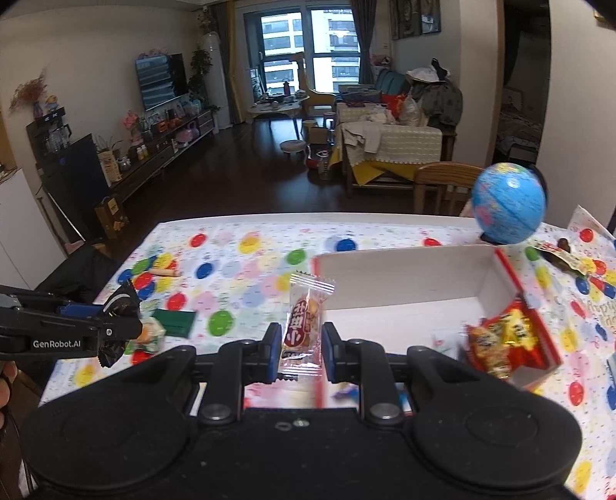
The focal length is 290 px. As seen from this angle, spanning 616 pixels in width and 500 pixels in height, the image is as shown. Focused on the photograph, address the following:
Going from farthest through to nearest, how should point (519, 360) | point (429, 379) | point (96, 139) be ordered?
point (96, 139) → point (519, 360) → point (429, 379)

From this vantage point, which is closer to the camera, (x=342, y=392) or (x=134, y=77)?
(x=342, y=392)

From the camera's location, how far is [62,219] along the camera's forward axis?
5.781 ft

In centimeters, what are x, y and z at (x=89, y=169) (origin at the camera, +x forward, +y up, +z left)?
(177.5, 76.0, 173.6)

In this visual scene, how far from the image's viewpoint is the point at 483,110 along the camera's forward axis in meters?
1.56

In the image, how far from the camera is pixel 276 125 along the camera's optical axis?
4.03 m

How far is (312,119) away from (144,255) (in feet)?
13.48

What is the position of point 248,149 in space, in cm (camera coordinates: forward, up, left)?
(331.0, 138.4, 65.6)

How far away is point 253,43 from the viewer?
3757 mm

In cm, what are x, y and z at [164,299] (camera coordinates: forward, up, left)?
(48.1, -6.9, 25.1)

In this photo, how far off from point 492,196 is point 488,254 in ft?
0.30

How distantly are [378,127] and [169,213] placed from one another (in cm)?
180.1

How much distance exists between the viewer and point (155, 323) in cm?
40.8

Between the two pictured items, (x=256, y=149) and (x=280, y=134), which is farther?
(x=280, y=134)

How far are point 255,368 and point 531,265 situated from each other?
58.8 centimetres

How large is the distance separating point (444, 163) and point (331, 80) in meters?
4.28

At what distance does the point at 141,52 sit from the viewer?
7.837 ft

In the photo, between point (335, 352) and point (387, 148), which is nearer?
point (335, 352)

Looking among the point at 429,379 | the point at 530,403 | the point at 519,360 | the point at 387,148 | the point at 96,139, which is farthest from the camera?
the point at 96,139

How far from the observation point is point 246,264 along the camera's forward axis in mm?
539

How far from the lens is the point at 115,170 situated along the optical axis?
2109 millimetres

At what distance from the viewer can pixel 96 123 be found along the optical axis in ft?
6.76

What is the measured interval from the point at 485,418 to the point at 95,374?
514 mm
